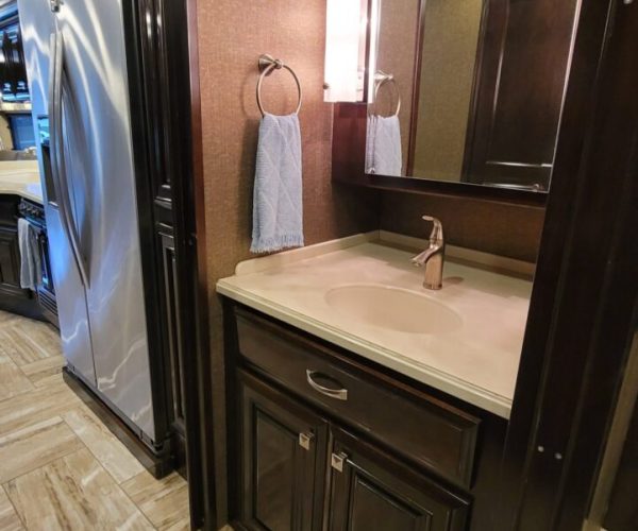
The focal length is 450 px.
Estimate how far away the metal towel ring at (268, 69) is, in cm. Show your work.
Edge pixels: (262, 54), (262, 117)
True size ≈ 16.6 cm
Size in pixels = 117 − 54 = 63 px
Distance = focal length × true size ÷ size in pixels = 450 × 16.6 ÷ 63 = 118.6 cm
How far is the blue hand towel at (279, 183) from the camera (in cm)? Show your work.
Edge pixels: (280, 115), (276, 251)
True size ≈ 37.9 cm
Size in pixels = √((280 − 276)² + (251 − 115)²) = 136 px
Distance = focal length × true size ÷ size in pixels = 450 × 37.9 ÷ 136 = 125.4 cm
